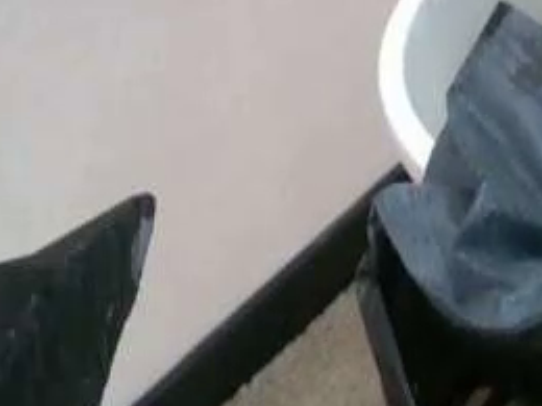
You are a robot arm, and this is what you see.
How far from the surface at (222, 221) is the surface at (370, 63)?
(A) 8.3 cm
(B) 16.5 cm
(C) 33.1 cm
B
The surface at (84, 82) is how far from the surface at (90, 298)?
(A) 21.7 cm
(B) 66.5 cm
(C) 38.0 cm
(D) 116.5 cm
C
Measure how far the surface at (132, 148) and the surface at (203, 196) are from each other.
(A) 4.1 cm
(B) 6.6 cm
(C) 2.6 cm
B
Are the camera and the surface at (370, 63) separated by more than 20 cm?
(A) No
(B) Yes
B
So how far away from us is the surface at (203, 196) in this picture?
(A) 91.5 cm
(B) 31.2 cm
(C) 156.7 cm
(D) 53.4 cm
D
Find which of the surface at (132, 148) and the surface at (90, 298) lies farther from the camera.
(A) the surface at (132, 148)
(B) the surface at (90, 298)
A
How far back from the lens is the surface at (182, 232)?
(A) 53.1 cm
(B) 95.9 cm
A
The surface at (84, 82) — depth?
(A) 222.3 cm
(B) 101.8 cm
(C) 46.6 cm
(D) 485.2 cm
C
